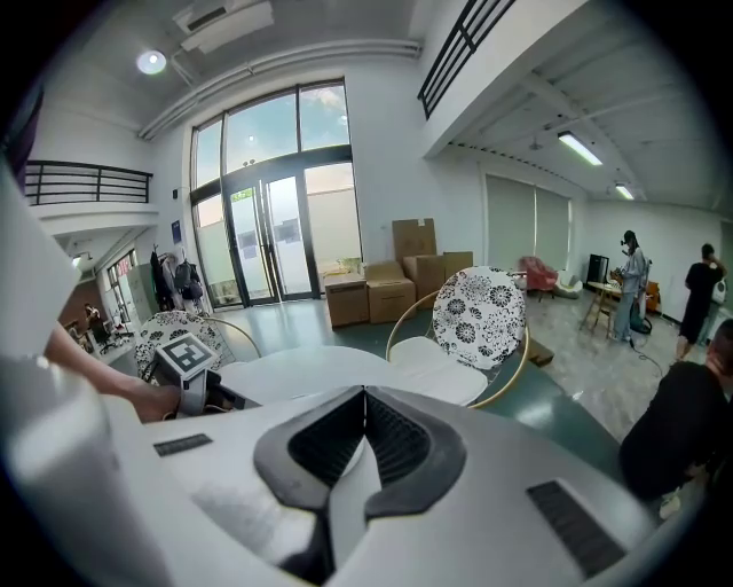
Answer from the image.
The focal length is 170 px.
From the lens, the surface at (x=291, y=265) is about 9.9 feet away.
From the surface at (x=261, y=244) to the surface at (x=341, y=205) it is 5.3 feet.
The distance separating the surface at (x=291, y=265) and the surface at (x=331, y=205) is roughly 4.2 feet.
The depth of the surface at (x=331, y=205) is 8.9 feet.
